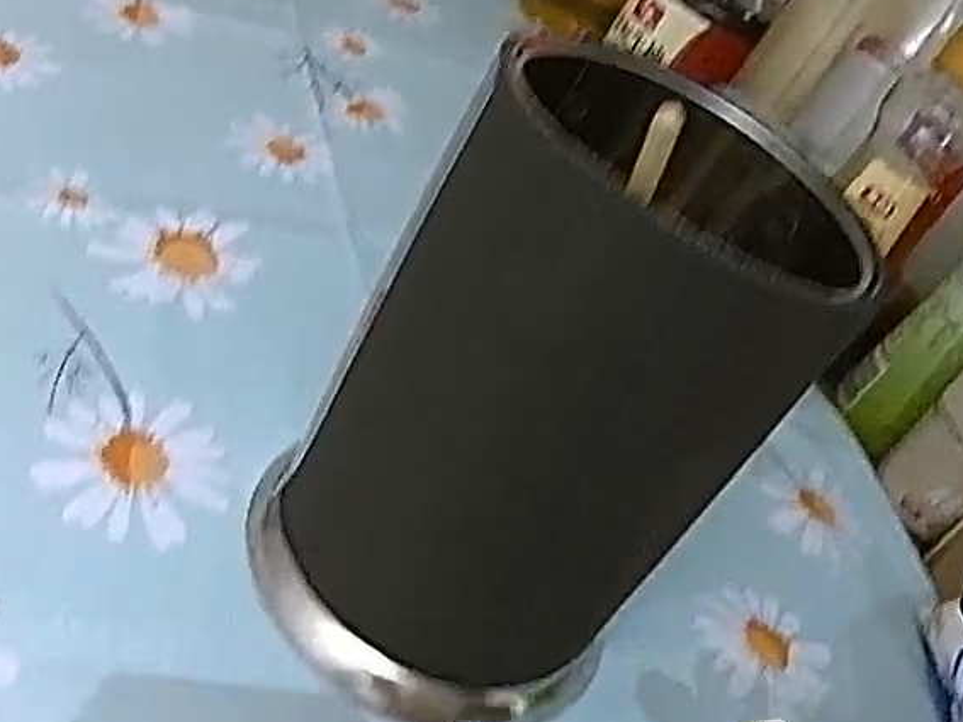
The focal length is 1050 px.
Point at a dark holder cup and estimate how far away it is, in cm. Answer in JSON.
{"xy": [569, 366], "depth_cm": 21.8}
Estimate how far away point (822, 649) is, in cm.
40.9
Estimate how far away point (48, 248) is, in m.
0.329
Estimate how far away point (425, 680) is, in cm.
29.0
